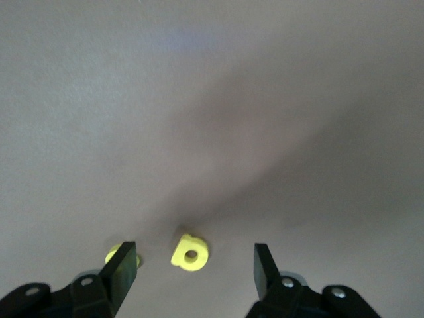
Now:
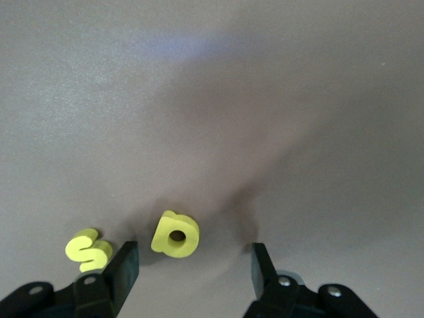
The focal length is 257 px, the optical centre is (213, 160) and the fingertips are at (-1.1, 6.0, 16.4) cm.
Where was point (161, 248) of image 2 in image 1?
[178, 263]
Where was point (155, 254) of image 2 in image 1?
[173, 267]
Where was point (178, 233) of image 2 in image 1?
[192, 252]
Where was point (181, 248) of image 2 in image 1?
[194, 263]
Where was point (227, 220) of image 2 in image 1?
[233, 236]
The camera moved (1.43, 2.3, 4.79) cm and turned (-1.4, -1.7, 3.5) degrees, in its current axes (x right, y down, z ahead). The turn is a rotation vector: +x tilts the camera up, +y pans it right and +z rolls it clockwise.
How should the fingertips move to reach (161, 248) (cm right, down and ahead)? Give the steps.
Match in image 1: (178, 263)
Lens distortion: small
With the camera's turn undone = (178, 263) rotated by (1.4, 1.7, -3.5) degrees = (192, 257)
Shift in x = 192 − 161 = 31 px
Pixels from centre = 192 − 213 = -21 px
Depth = (focal length × move right − pixels from centre × move ahead) ÷ shift = (257 × 1.43 − (-21) × 4.79) ÷ 31 = (367.51 − (-100.59)) ÷ 31 = 468.1 ÷ 31 = 15.1 cm
Right of the camera = (x − centre x) × depth ÷ focal length = (161 − 213) × 15.1 ÷ 257 = -3.1 cm
Down from the camera = (y − centre y) × depth ÷ focal length = (248 − 160) × 15.1 ÷ 257 = 5.2 cm
Offset = (right, down, depth) − fingertips = (-3.1, 5.2, 15.1) − (-1.1, 6.0, 16.4) = (-2.0, -0.8, -1.3) cm
Between the fingers? maybe
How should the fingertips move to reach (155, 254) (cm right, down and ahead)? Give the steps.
Match in image 1: (173, 267)
Lens distortion: small
With the camera's turn undone = (173, 267) rotated by (1.4, 1.7, -3.5) degrees = (187, 261)
Shift in x = 187 − 155 = 32 px
Pixels from centre = 187 − 213 = -26 px
Depth = (focal length × move right − pixels from centre × move ahead) ÷ shift = (257 × 1.43 − (-26) × 4.79) ÷ 32 = (367.51 − (-124.54)) ÷ 32 = 492.05 ÷ 32 = 15.4 cm
Right of the camera = (x − centre x) × depth ÷ focal length = (155 − 213) × 15.4 ÷ 257 = -3.5 cm
Down from the camera = (y − centre y) × depth ÷ focal length = (254 − 160) × 15.4 ÷ 257 = 5.6 cm
Offset = (right, down, depth) − fingertips = (-3.5, 5.6, 15.4) − (-1.1, 6.0, 16.4) = (-2.4, -0.4, -1.0) cm
Between the fingers? maybe
